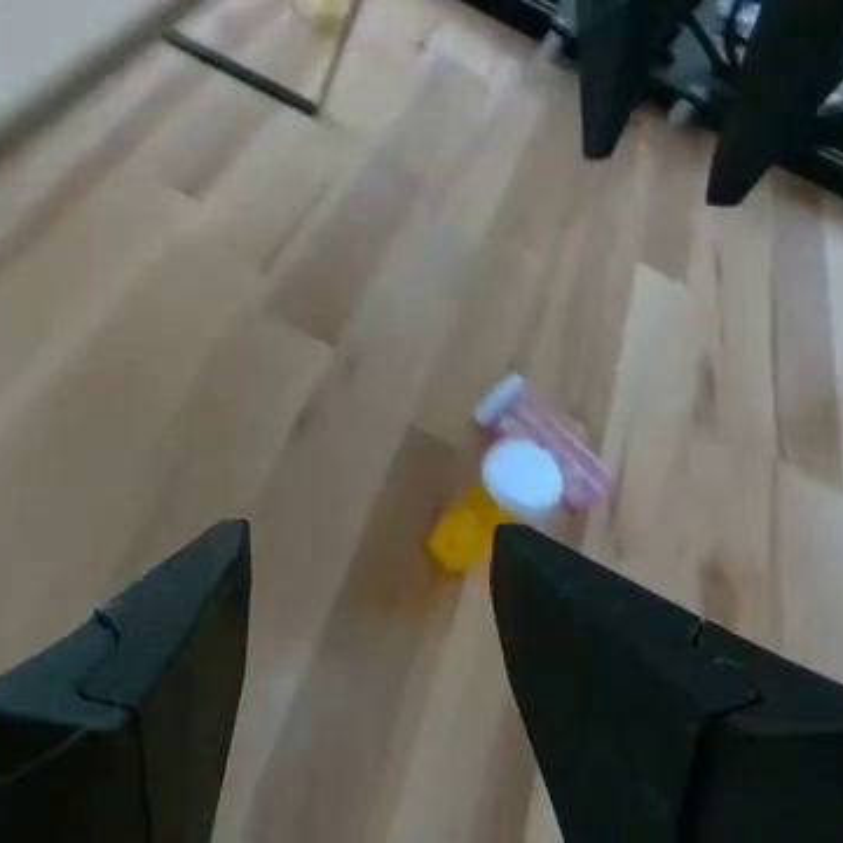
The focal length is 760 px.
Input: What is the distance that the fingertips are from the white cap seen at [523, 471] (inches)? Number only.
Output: 6.1
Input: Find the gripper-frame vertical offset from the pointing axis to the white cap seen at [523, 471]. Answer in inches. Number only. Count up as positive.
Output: -1.8
